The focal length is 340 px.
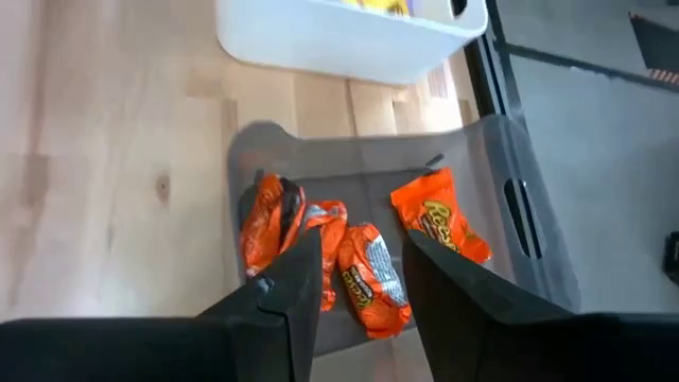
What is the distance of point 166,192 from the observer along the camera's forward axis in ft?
0.72

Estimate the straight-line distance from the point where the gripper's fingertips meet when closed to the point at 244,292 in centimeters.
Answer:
5.2

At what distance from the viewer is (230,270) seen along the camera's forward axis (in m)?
0.22

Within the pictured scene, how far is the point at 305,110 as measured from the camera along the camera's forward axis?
0.27 meters

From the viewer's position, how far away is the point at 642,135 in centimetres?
191.0

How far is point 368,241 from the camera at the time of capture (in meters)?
0.23

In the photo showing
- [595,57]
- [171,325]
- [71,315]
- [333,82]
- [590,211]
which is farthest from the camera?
[595,57]

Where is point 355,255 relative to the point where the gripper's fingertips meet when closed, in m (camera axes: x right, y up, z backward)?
(0.002, -0.026, -0.124)

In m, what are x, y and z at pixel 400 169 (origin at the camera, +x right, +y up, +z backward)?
(0.049, 0.015, -0.272)

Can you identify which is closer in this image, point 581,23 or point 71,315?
point 71,315

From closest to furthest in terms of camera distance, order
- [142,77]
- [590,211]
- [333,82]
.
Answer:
[142,77] < [333,82] < [590,211]

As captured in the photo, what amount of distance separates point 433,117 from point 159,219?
23.8 centimetres

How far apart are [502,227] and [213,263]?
203mm

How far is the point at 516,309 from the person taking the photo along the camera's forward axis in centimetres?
6.1

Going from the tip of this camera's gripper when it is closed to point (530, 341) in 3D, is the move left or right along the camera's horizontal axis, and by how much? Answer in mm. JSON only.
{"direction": "right", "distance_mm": 18}

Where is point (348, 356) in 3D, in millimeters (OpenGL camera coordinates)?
(7, -111, -229)

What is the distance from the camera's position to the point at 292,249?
0.09 meters

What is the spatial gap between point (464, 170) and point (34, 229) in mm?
282

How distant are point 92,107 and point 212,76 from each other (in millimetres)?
79

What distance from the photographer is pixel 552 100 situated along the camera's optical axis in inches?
68.00

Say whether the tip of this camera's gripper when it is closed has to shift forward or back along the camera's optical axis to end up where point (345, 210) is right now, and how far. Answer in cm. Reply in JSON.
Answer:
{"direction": "forward", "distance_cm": 12.5}

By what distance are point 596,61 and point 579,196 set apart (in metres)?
0.93

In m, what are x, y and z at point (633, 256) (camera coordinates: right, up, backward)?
(1.390, -0.318, -1.605)

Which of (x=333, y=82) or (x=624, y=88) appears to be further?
(x=624, y=88)

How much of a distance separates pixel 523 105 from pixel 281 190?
174.1 centimetres

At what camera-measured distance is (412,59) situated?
26.8 centimetres
